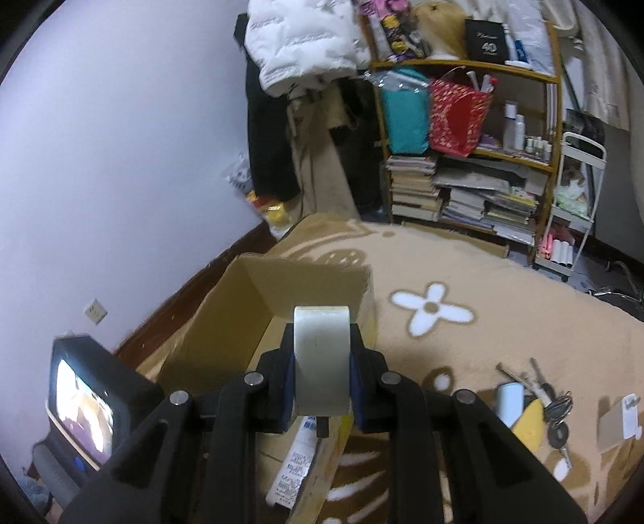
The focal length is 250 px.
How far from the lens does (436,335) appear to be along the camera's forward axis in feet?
0.829

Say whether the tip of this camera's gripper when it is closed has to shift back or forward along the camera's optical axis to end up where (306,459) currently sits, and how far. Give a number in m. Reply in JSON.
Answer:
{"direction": "forward", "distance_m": 0.039}

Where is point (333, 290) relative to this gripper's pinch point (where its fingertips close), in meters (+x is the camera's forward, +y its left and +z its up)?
(0.108, -0.010, 0.014)

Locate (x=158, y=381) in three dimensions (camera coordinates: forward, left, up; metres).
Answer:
(0.159, 0.137, -0.095)

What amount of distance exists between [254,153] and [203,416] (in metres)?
0.979

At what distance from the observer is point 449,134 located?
0.646 metres

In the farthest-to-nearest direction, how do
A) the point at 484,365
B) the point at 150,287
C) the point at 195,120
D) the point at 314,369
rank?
the point at 150,287 → the point at 195,120 → the point at 484,365 → the point at 314,369

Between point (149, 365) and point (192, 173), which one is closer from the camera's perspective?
point (149, 365)

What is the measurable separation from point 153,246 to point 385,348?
100.7 cm

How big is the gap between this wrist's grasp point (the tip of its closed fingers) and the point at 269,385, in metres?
0.058

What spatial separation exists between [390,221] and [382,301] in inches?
33.33

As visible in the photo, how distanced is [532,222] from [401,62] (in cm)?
77.5

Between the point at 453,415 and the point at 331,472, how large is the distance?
154mm

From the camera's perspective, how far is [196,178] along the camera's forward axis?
92.3cm

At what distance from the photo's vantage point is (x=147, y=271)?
87.6 centimetres

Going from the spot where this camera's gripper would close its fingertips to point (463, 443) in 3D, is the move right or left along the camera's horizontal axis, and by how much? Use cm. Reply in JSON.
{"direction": "right", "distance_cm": 3.6}

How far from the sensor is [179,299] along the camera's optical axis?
1.020m

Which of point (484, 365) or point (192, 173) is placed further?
point (192, 173)

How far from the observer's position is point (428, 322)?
26.9cm

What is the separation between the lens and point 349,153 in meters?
0.992

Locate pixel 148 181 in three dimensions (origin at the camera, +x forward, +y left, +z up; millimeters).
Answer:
(767, 689, 338)

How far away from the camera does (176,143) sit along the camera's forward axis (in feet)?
2.617

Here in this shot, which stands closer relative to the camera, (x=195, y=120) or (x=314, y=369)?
(x=314, y=369)

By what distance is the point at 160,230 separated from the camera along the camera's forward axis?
34.57 inches

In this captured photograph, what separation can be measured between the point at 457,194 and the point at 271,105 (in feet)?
2.545

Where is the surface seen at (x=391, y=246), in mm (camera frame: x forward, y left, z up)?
(396, -114, 33)

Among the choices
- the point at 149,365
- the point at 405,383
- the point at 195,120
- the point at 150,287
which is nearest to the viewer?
the point at 405,383
